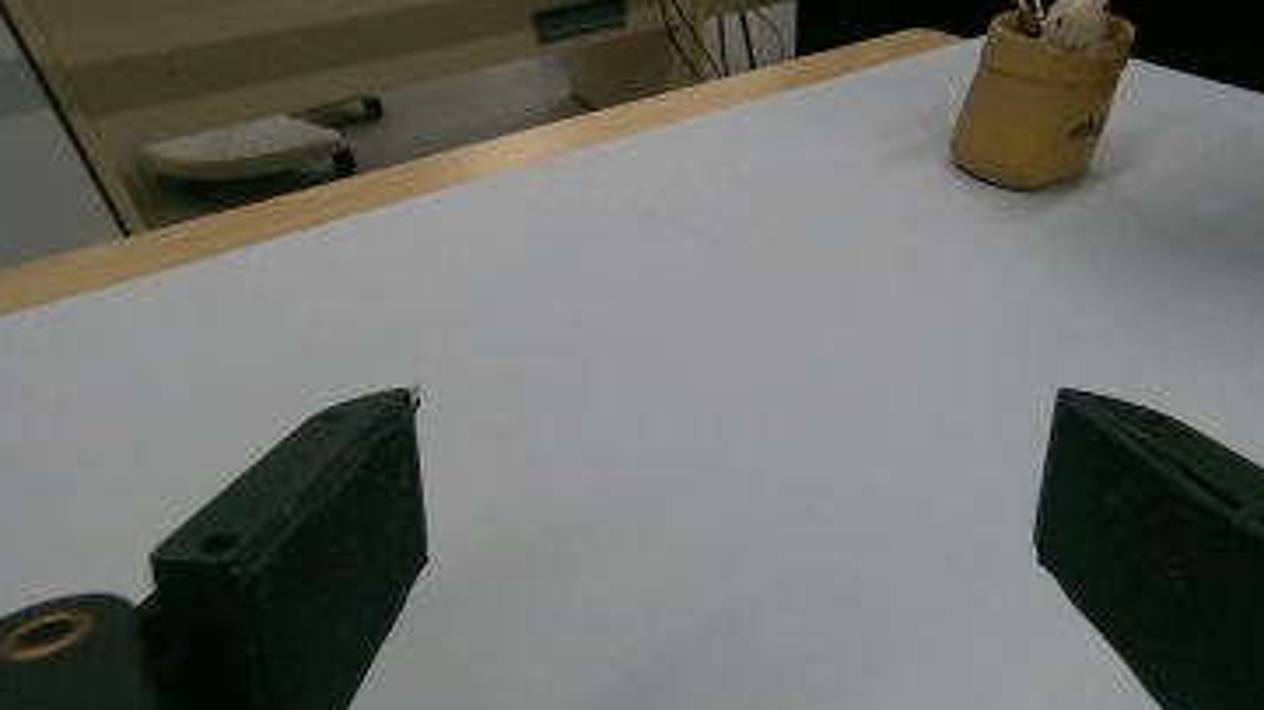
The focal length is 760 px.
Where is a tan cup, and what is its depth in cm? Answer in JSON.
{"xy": [1034, 113], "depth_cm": 39.9}
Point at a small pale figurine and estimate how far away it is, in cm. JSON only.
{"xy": [1076, 19], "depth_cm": 36.2}
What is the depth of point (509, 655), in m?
0.219
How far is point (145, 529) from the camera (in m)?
0.256
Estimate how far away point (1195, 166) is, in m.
0.444
